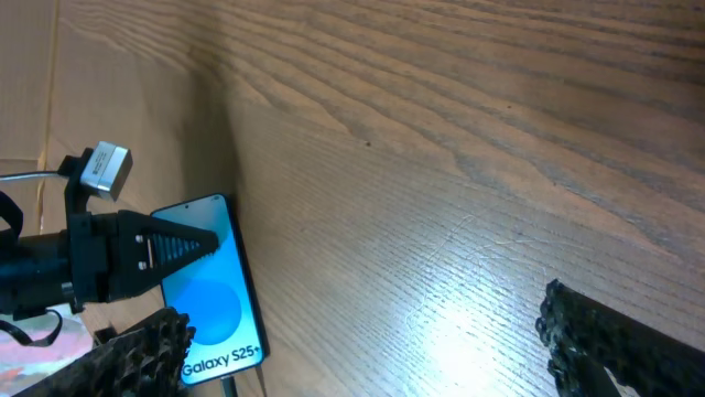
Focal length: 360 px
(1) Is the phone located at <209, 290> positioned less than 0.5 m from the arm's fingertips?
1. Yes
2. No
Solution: 1. Yes
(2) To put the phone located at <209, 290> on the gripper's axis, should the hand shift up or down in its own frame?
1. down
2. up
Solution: 1. down
